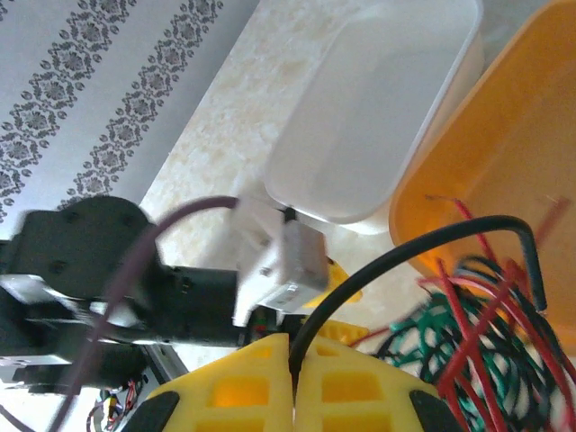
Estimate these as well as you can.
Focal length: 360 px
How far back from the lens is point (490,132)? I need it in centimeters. Roughly 29 cm from the viewpoint.
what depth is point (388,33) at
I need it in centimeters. It's 40 cm away.
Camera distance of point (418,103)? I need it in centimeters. I'd estimate 37 cm.
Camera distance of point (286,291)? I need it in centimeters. 19 cm or so.
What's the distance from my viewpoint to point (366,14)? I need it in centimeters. Point (366,14) sits about 39 cm away.
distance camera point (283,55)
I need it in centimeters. Looks like 57 cm.
